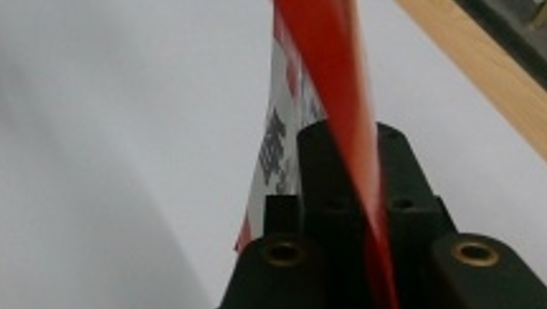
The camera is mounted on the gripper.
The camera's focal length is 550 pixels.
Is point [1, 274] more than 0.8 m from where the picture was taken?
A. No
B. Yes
A
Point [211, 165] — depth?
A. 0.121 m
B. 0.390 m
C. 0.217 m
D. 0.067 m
B
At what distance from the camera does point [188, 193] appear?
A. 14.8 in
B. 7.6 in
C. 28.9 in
A
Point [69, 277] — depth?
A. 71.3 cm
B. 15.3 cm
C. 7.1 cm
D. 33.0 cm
D
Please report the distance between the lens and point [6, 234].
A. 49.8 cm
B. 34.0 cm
B
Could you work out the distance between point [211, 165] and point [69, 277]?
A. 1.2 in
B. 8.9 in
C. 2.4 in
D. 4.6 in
D
